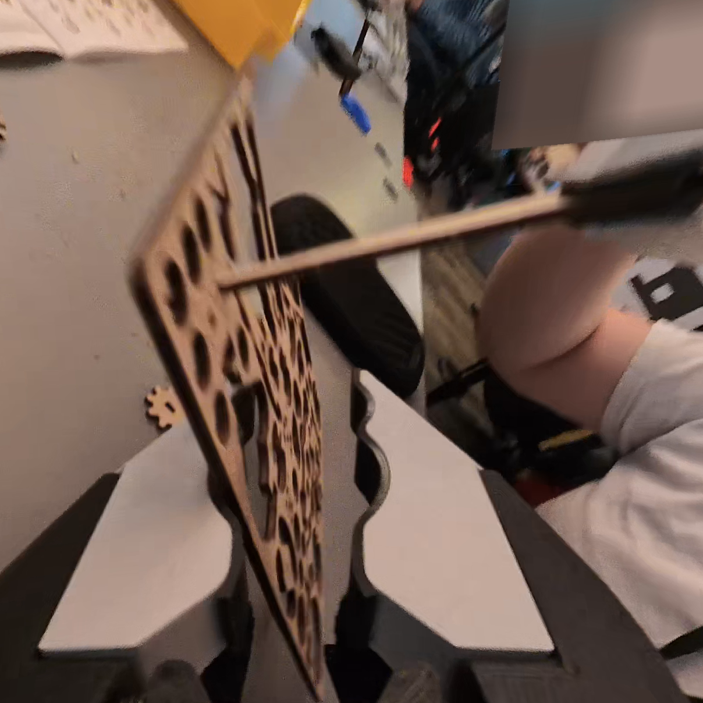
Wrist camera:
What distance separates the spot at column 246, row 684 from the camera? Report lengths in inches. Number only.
6.4

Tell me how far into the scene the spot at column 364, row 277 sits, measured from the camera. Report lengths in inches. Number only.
16.4

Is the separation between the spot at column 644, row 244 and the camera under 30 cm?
Yes.

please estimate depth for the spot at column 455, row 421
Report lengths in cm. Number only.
229.6

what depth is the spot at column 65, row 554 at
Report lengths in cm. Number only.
6.8

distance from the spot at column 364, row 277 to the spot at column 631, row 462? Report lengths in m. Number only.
0.279

